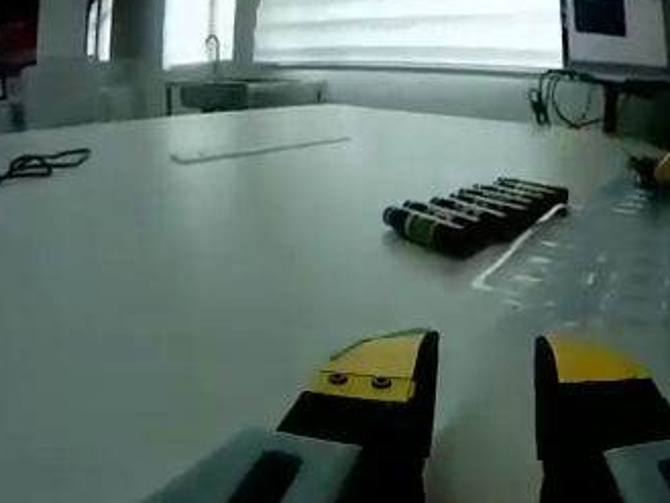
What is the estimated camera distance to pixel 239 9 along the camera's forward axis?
2591 mm

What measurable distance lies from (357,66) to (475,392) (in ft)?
6.323

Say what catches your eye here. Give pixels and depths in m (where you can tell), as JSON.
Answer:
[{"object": "white table", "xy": [115, 290], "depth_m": 0.274}, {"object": "monitor", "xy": [611, 25], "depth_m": 0.803}, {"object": "clear box", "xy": [599, 265]}]

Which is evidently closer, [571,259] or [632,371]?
[632,371]

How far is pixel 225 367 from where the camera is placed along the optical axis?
0.619 ft

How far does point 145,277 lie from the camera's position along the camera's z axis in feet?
0.953

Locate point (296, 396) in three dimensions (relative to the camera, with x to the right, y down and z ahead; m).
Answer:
(-0.018, 0.056, 0.163)

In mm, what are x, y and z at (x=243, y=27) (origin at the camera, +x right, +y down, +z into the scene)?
(-701, -1418, 2593)

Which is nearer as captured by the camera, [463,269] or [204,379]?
[204,379]

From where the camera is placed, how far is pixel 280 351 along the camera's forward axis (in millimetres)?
199

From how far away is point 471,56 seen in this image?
139.9cm

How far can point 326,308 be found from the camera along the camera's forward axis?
235mm

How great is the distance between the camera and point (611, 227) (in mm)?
284

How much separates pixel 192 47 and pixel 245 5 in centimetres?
103.9

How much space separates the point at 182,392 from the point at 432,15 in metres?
1.672

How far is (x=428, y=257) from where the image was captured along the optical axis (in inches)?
11.00

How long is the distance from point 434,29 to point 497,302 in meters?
1.570

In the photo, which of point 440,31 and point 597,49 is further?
point 440,31
